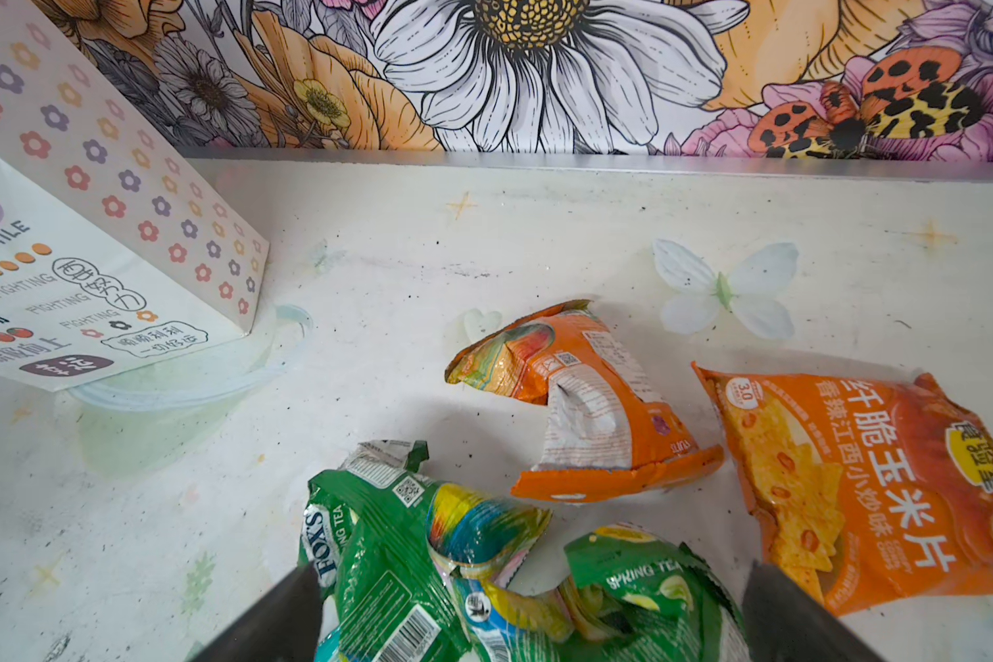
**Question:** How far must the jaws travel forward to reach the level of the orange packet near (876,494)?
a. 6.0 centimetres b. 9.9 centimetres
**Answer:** b.

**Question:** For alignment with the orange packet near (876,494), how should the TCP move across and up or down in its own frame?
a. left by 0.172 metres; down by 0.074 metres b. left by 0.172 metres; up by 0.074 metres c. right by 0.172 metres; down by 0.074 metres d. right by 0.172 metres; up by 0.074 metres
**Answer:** c.

